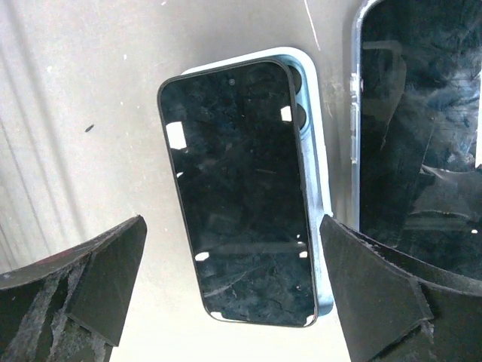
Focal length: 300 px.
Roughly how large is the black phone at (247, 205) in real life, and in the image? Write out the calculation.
Real size ≈ 14.5 cm
Edges: (220, 68), (272, 324)
Size in pixels = √((272 - 220)² + (324 - 68)²) = 261 px
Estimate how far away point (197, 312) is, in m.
0.22
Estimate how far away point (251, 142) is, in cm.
14.5
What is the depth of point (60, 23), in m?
0.18
